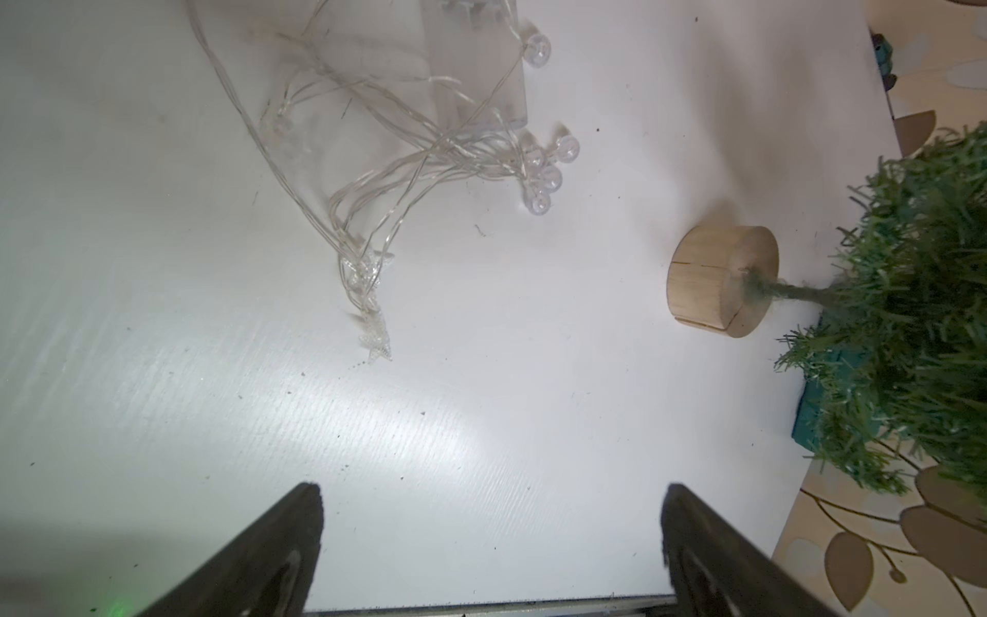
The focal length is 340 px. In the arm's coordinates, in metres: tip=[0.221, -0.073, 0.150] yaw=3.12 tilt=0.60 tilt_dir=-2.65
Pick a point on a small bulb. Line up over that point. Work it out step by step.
Small bulb: pixel (536, 46)
Spot straight below the gripper: (378, 359)
Offset right in the image ≈ 0.107 m
Offset up in the image ≈ 0.180 m
Image right, in the arm's axes = (cos(yaw), sin(yaw)) = (cos(3.12), sin(3.12)) = (-1.000, 0.022)
Image up, in the arm's axes = (-sin(yaw), cos(yaw)) = (-0.022, -1.000)
Move = offset right × image right + offset up × image up = 0.107 × (-1.000, 0.022) + 0.180 × (-0.022, -1.000) = (-0.111, -0.178) m
New position = tip + move = (0.221, -0.073) + (-0.111, -0.178) = (0.110, -0.251) m
Length of the move = √((-0.111)² + (-0.178)²) = 0.210 m
Already lined up (within 0.02 m)? 0.210 ≥ 0.02, so no
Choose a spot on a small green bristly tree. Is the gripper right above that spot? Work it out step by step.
Small green bristly tree: pixel (896, 320)
Spot straight below the gripper: (378, 359)
Offset right in the image ≈ 0.279 m
Offset up in the image ≈ 0.019 m
Image right, in the arm's axes = (cos(yaw), sin(yaw)) = (cos(3.12), sin(3.12)) = (-1.000, 0.022)
Image up, in the arm's axes = (-sin(yaw), cos(yaw)) = (-0.022, -1.000)
Move = offset right × image right + offset up × image up = 0.279 × (-1.000, 0.022) + 0.019 × (-0.022, -1.000) = (-0.279, -0.013) m
New position = tip + move = (0.221, -0.073) + (-0.279, -0.013) = (-0.058, -0.086) m
Length of the move = √((-0.279)² + (-0.013)²) = 0.279 m
Lined up (within 0.02 m)? 0.279 ≥ 0.02, so no
